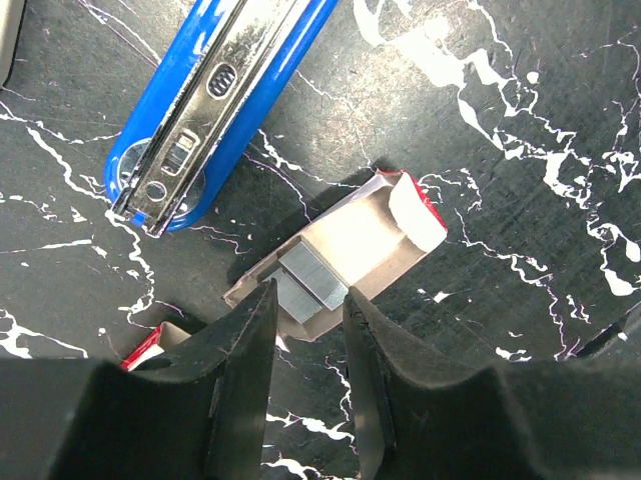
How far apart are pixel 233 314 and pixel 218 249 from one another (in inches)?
2.15

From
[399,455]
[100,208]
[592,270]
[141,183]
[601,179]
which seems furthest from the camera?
[592,270]

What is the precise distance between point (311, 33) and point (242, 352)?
97 millimetres

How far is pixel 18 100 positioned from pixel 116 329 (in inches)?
3.66

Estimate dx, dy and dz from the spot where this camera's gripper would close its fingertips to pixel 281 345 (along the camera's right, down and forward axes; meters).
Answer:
(-0.013, 0.029, 0.034)

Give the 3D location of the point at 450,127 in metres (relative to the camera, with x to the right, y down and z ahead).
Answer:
(0.053, -0.044, 0.150)

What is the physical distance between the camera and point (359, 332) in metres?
0.10

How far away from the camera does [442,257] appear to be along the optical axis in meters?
0.18

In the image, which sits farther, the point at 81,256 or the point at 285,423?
the point at 285,423

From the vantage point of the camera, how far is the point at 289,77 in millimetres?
130

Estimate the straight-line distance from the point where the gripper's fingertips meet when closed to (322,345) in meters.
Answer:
0.05

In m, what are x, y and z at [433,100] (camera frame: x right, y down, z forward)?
(0.044, -0.052, 0.144)

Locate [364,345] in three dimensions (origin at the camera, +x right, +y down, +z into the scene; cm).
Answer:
(1.1, 2.3, 8.9)

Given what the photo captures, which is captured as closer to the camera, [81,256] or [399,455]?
[399,455]

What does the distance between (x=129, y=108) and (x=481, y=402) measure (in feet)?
0.44

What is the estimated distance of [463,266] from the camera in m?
0.18

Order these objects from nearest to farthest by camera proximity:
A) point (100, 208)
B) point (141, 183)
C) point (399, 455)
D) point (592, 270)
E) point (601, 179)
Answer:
point (399, 455) < point (141, 183) < point (100, 208) < point (601, 179) < point (592, 270)

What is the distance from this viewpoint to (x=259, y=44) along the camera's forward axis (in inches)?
4.08

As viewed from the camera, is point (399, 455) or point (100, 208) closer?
point (399, 455)

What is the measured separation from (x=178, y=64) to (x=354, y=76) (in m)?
0.06

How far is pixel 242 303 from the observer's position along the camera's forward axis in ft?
0.39

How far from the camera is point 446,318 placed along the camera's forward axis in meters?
0.19

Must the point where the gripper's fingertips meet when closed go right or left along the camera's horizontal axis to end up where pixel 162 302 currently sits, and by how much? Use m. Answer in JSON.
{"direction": "left", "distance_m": 0.061}

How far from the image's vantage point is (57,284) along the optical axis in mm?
153

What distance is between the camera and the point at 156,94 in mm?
121

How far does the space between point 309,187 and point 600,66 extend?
0.395 feet

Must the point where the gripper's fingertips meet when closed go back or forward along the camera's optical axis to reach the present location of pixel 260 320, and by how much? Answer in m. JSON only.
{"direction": "back", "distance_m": 0.041}
